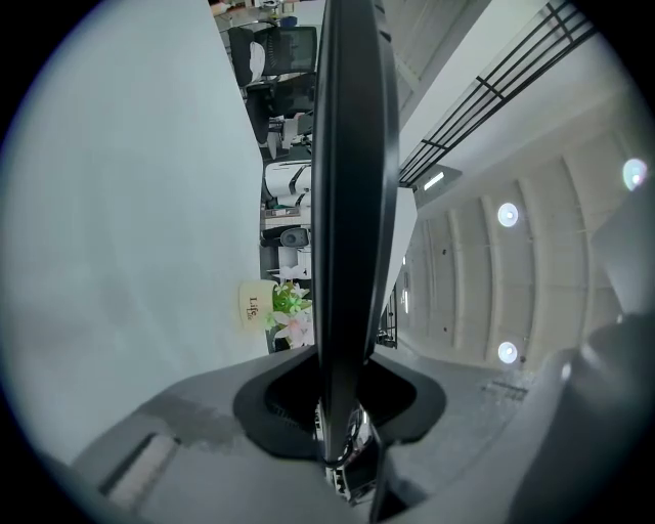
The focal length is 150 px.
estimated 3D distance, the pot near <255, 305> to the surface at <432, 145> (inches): 137
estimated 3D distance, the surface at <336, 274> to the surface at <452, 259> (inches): 240
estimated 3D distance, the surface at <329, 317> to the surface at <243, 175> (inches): 17
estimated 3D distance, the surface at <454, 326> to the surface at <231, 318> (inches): 248
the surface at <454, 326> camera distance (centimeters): 428
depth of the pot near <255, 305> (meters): 0.30
